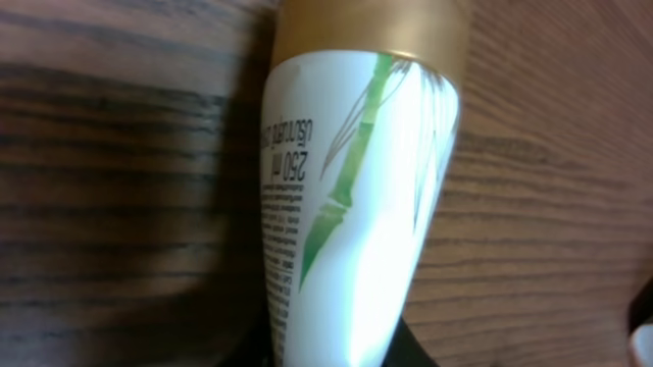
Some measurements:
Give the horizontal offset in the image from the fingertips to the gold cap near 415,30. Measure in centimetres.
1.7 centimeters right
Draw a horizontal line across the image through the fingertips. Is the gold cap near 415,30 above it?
yes
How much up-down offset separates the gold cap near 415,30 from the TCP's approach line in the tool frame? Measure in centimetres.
7.1 centimeters up
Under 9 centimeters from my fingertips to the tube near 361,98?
yes
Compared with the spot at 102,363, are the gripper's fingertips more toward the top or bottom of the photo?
top
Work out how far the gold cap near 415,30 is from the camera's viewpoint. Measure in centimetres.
6.1 centimeters
